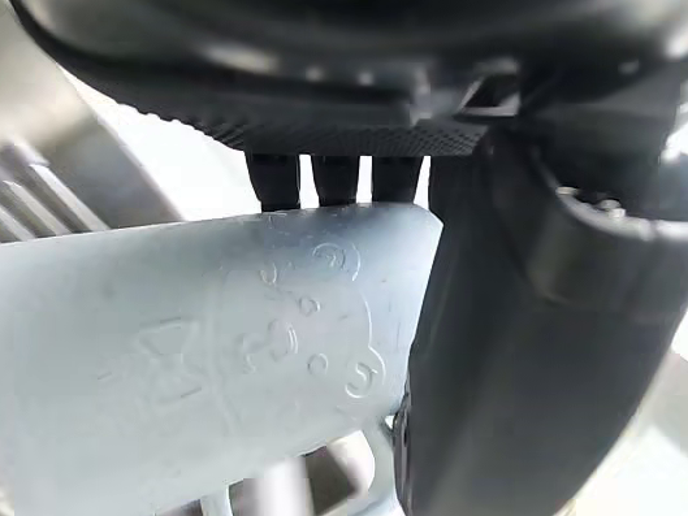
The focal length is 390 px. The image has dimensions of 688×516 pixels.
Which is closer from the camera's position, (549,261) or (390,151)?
(549,261)

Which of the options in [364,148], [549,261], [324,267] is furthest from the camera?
[324,267]

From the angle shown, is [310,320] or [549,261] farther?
[310,320]

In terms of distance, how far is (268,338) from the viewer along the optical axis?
88 mm

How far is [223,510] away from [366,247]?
0.071 m

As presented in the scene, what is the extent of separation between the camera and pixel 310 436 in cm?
8.7

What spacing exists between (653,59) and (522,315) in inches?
1.33

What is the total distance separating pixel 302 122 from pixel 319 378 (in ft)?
0.180

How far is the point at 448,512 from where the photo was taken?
76mm

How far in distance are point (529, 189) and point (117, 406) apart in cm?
8.5

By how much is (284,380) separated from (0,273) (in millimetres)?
63

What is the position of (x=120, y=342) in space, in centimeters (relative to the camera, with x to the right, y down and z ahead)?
(-4.6, 1.7, 8.3)

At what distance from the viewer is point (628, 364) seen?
0.053 m

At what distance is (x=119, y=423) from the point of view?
7.9 cm

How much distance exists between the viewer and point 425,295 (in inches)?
2.72

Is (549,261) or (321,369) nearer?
(549,261)

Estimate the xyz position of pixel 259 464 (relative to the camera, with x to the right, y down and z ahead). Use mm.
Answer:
(-19, 46, 87)

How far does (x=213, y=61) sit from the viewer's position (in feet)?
0.170

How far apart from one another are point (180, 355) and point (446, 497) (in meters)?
0.061

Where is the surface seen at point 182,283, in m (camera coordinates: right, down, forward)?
(-0.035, 0.006, 0.088)

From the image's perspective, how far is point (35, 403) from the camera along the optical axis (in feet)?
0.250

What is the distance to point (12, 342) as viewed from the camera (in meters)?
0.079

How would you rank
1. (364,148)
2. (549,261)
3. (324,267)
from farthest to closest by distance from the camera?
1. (324,267)
2. (364,148)
3. (549,261)
